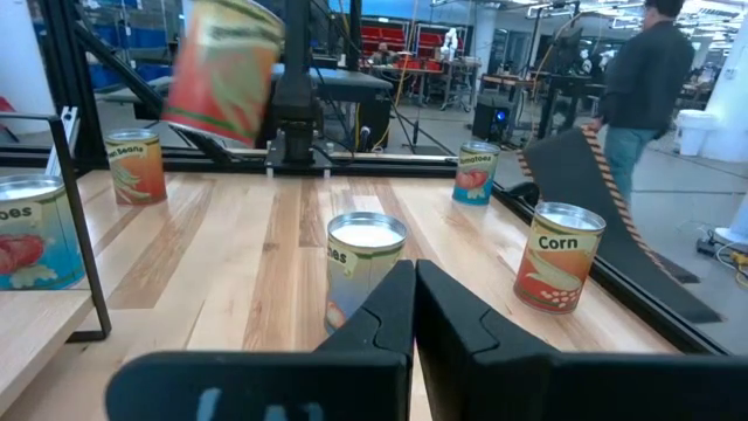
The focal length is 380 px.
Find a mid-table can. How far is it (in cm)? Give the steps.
Pixel: (479, 152)
Endpoints: (458, 169), (493, 176)
Apparent size = √((493 - 458)² + (176 - 169)²) = 36 px
Actual size ≈ 5.9 cm
Distance = focal length · actual size / apparent size = 380 · 5.9 / 36 = 62.3 cm
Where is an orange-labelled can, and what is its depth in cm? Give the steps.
Pixel: (133, 147)
Endpoints: (130, 129), (141, 203)
Apparent size = √((141 - 130)² + (203 - 129)²) = 75 px
Actual size ≈ 10.6 cm
Distance = focal length · actual size / apparent size = 380 · 10.6 / 75 = 53.7 cm
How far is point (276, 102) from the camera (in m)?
0.670
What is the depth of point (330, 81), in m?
1.147
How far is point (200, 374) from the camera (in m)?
0.035
